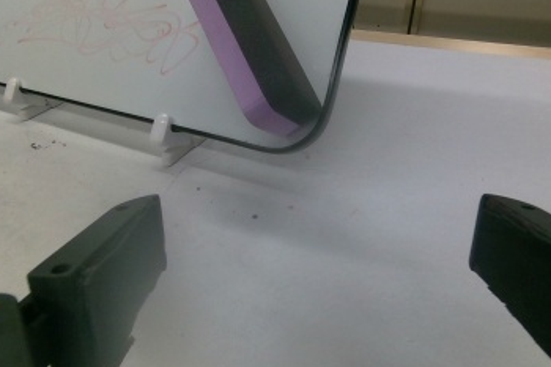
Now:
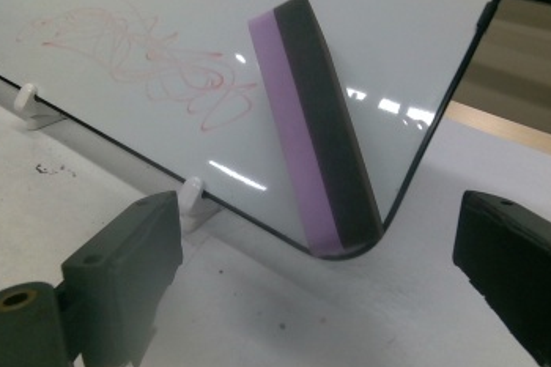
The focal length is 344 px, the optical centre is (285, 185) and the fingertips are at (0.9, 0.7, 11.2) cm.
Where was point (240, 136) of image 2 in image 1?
[193, 69]
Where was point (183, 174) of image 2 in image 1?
[151, 115]
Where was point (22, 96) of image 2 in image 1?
[9, 90]
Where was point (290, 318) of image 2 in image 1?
[261, 210]
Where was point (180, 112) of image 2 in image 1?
[140, 65]
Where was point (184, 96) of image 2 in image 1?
[142, 50]
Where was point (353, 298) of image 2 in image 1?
[318, 188]
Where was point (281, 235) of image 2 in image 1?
[242, 143]
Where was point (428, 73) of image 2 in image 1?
out of view
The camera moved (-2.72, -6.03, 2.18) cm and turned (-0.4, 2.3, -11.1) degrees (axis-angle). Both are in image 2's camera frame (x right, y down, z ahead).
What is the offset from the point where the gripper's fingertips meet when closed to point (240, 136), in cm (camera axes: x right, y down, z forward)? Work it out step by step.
In image 1: (193, 69)
Lens distortion: small
Without the rotation = (193, 69) rotated by (0.4, -2.3, 11.1) degrees = (203, 48)
Shift in y = 48 − 136 = -88 px
Pixels from centre = 48 − 185 = -137 px
Depth = (focal length × move down − pixels from centre × move ahead) / shift = (344 × (-6.03) − (-137) × 2.18) / (-88) = (-2074.32 − (-298.66)) / (-88) = -1775.66 / (-88) = 20.2 cm
Right of the camera = (x − centre x) × depth / focal length = (240 − 285) × 20.2 / 344 = -2.6 cm
Down from the camera = (y − centre y) × depth / focal length = (136 − 185) × 20.2 / 344 = -2.9 cm
From the fingertips = (right, down, depth) − fingertips = (-2.6, -2.9, 20.2) − (0.9, 0.7, 11.2) = (-3.5, -3.6, 9.0) cm
Would closing now pinch that exact spot? no
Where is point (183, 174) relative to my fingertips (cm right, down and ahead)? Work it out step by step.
In image 1: (151, 115)
Lens distortion: small
Without the rotation = (151, 115) rotated by (0.4, -2.3, 11.1) degrees = (151, 85)
Shift in y = 85 − 174 = -89 px
Pixels from centre = 85 − 185 = -100 px
Depth = (focal length × move down − pixels from centre × move ahead) / shift = (344 × (-6.03) − (-100) × 2.18) / (-89) = (-2074.32 − (-218)) / (-89) = -1856.32 / (-89) = 20.9 cm
Right of the camera = (x − centre x) × depth / focal length = (183 − 285) × 20.9 / 344 = -6.2 cm
Down from the camera = (y − centre y) × depth / focal length = (174 − 185) × 20.9 / 344 = -0.7 cm
From the fingertips = (right, down, depth) − fingertips = (-6.2, -0.7, 20.9) − (0.9, 0.7, 11.2) = (-7.1, -1.4, 9.7) cm
Would closing now pinch that exact spot? no
